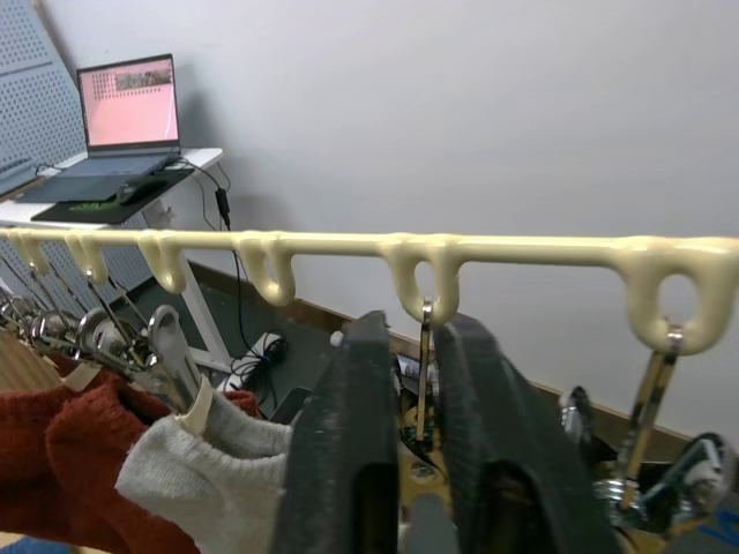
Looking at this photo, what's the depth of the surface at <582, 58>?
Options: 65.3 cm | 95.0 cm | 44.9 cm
65.3 cm
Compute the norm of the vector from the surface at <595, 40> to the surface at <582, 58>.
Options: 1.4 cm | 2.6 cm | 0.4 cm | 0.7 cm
2.6 cm
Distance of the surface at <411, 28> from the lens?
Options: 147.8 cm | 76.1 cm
76.1 cm
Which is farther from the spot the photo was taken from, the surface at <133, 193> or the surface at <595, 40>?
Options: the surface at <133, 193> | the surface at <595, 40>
the surface at <133, 193>
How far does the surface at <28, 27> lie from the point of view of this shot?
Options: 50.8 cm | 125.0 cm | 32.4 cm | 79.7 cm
125.0 cm
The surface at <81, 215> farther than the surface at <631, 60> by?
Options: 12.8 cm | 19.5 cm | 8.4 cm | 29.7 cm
29.7 cm
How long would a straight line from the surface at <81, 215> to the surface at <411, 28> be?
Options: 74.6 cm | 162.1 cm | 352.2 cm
74.6 cm
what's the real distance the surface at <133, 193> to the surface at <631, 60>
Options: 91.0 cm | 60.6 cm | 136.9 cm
91.0 cm
